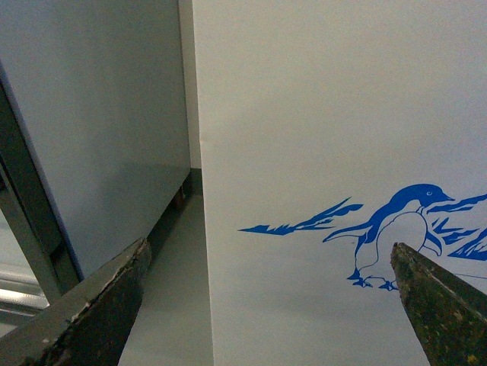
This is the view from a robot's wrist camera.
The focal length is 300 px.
Should the TCP slide left or right to align with the blue penguin at (x=399, y=229)? To center on the blue penguin at (x=399, y=229), the arm must translate right.
In the direction the gripper is pointing, how far off is the blue penguin at (x=399, y=229)? Roughly is fine. Measured along the approach axis, the fingertips are short of the blue penguin at (x=399, y=229) by 147 mm.
